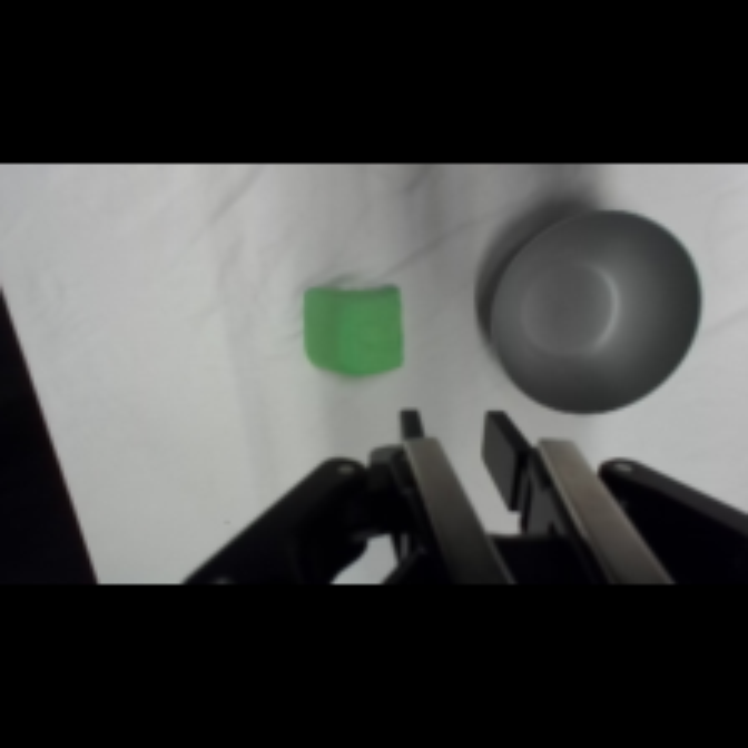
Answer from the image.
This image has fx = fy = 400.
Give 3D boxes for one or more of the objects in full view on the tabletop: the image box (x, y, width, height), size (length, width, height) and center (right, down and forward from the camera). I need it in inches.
1. green block: [304, 287, 100, 90], [3.9, 3.2, 1.8], [-0.8, -1.7, 15.8] in
2. gray bowl: [491, 210, 210, 204], [6.7, 6.6, 2.2], [7.8, -2.2, 15.0] in

